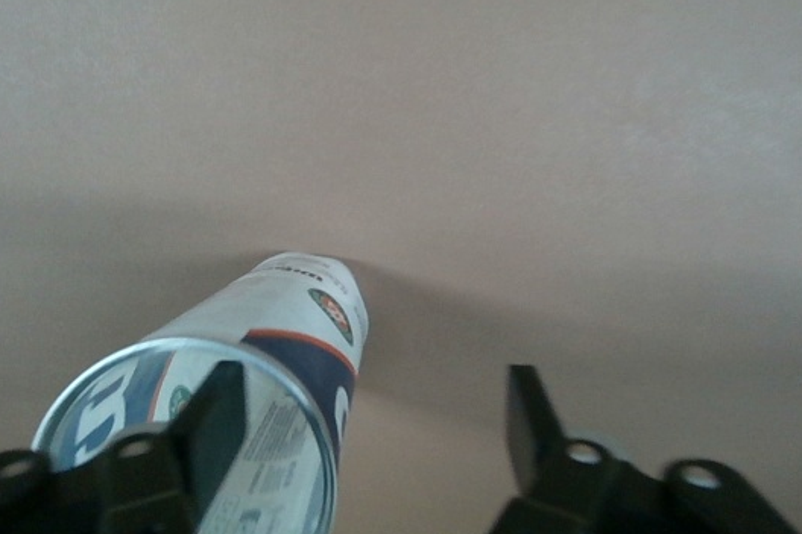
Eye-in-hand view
How big a vertical shift, in the end effector's frame, aims the gripper at the tennis can located at (x=281, y=448), in cm? -> Just 1.9 cm down.
To center the gripper on the tennis can located at (x=281, y=448), go left or right? -> I'm going with left.
Forward gap along the gripper's axis between gripper tips and the tennis can located at (x=281, y=448), in cm? -> About 1.4 cm, forward only.
